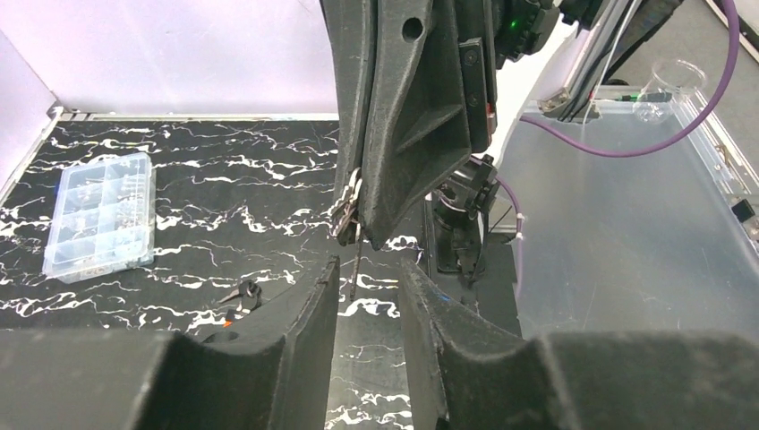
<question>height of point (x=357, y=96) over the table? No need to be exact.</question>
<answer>Its height is 42 cm.</answer>
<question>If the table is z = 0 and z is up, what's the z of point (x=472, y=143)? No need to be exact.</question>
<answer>It's 39 cm up.</answer>
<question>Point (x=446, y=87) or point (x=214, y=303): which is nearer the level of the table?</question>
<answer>Point (x=214, y=303) is lower.</answer>
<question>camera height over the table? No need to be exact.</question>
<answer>It's 52 cm up.</answer>
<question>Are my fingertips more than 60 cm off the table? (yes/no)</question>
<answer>No.</answer>
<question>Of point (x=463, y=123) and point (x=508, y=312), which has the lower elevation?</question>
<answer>It's point (x=508, y=312).</answer>
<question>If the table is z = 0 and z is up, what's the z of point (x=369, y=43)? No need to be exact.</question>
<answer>Its height is 43 cm.</answer>
